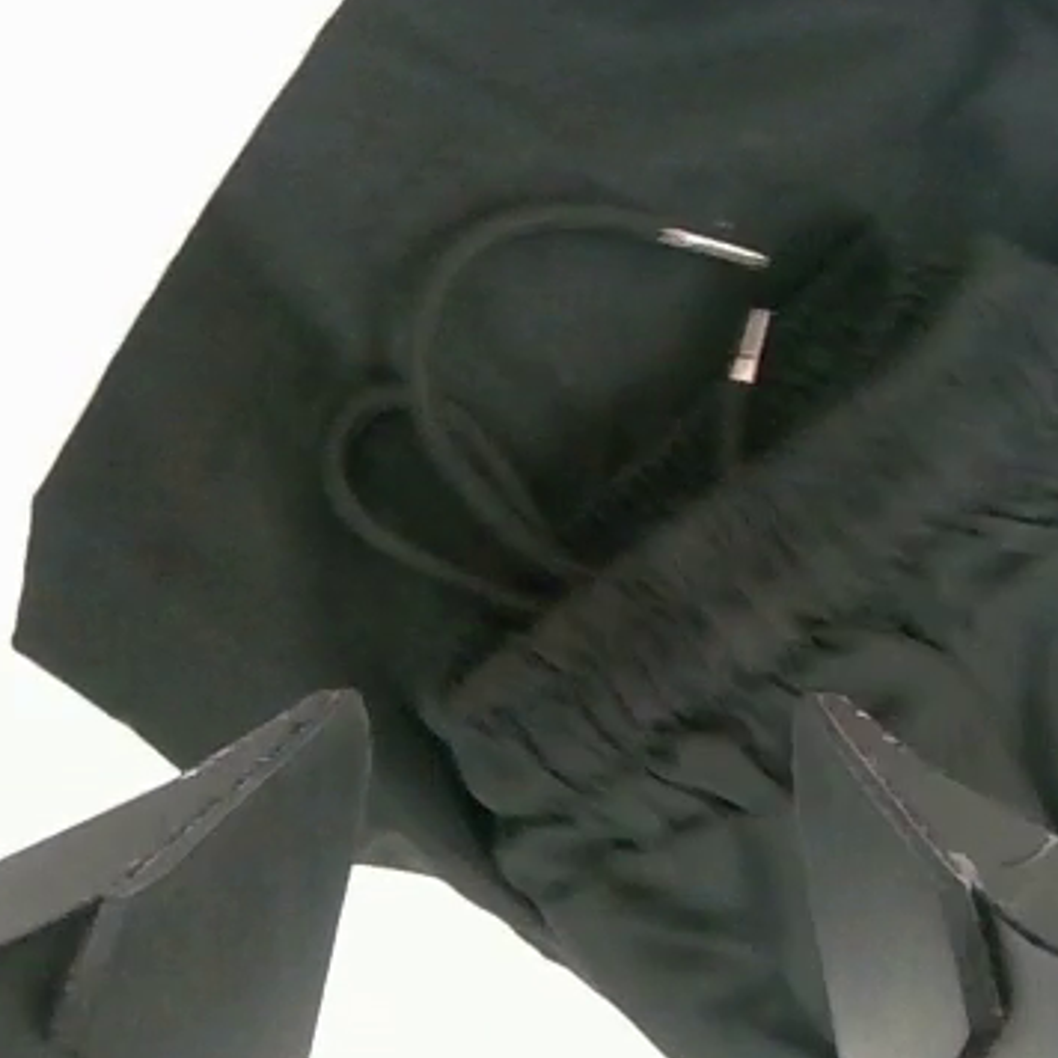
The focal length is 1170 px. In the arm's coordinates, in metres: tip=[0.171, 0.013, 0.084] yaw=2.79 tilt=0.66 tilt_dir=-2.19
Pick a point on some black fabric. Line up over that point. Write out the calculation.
Black fabric: at (893, 49)
Where the gripper would land: (534, 585)
Gap right in the picture ≈ 0.068 m
Gap up in the picture ≈ 0.094 m
Picture right, in the arm's axes = (cos(yaw), sin(yaw)) = (cos(2.79), sin(2.79)) = (-0.939, 0.344)
Picture up, in the arm's axes = (-sin(yaw), cos(yaw)) = (-0.344, -0.939)
Move = gap right × picture right + gap up × picture up = 0.068 × (-0.939, 0.344) + 0.094 × (-0.344, -0.939) = (-0.096, -0.065) m
New position = tip + move = (0.171, 0.013) + (-0.096, -0.065) = (0.075, -0.052) m
Length of the move = √((-0.096)² + (-0.065)²) = 0.116 m
Lined up to begin with (within 0.02 m)? 0.116 ≥ 0.02, so no
